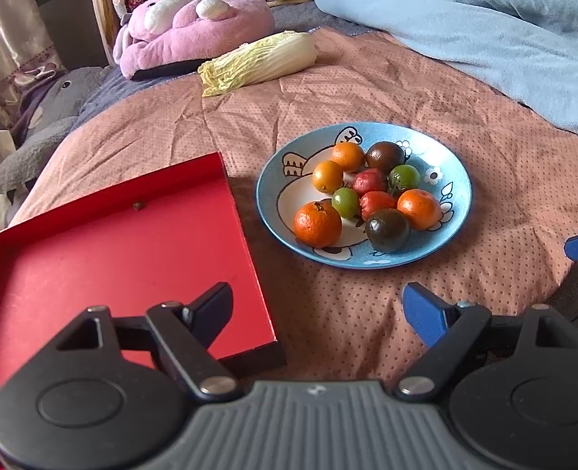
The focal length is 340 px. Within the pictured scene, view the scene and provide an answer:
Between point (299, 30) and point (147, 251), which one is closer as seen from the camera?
point (147, 251)

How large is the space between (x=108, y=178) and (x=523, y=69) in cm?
59.9

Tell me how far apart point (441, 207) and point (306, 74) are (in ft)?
1.147

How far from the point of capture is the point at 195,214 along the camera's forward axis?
338 millimetres

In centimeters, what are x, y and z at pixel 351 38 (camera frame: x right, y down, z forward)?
(11.2, -36.6, 55.1)

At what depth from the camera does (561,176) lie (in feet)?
0.910

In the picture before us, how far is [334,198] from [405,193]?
6.4 cm

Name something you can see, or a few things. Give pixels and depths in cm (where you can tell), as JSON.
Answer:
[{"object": "napa cabbage", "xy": [258, 60], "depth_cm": 50.7}, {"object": "light blue blanket", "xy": [518, 16]}, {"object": "blue cartoon plate", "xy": [455, 179], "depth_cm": 29.5}, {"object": "shallow red tray", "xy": [121, 253], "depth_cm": 31.3}]

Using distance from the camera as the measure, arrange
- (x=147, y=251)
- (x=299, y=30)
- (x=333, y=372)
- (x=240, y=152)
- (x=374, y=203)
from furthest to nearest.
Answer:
(x=299, y=30) → (x=240, y=152) → (x=147, y=251) → (x=374, y=203) → (x=333, y=372)

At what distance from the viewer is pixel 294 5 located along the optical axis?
1020mm

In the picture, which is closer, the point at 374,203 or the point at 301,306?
the point at 301,306

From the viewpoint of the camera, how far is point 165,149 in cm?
43.9

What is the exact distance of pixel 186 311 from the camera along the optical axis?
102 millimetres

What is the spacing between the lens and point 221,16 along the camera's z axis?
1.795 ft

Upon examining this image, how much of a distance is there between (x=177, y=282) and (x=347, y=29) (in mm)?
723

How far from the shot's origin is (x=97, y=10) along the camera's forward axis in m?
1.038

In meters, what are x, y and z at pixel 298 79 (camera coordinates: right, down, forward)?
(0.012, -0.254, 0.514)

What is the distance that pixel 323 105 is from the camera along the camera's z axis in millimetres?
440
